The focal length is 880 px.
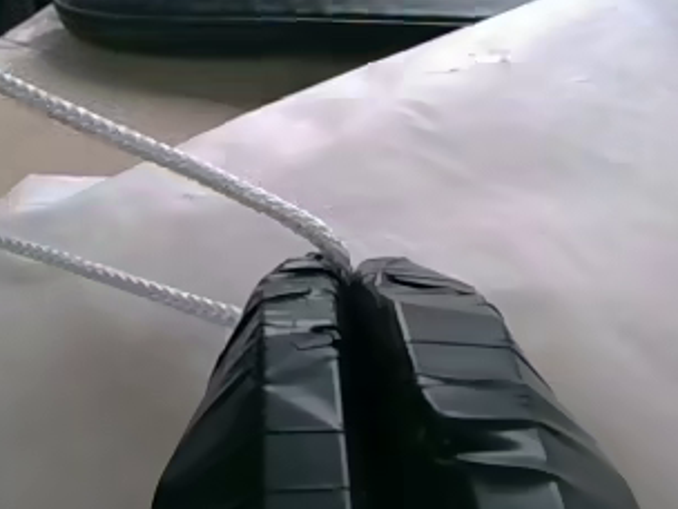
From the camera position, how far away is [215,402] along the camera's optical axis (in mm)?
70

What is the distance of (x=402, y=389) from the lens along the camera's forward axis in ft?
0.234

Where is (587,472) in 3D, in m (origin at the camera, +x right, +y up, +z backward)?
(0.017, -0.016, -0.066)

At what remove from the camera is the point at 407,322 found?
3.05 inches

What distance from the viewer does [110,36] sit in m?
0.458

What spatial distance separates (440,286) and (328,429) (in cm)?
2.6

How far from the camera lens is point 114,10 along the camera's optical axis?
1.468ft

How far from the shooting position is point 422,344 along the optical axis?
0.074 m

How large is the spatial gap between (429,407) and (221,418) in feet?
0.051

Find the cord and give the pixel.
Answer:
(34,97)

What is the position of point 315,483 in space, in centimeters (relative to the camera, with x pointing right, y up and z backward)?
(-0.2, -1.6, -6.1)

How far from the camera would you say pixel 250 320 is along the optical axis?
8.2cm

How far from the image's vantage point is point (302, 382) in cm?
6.9
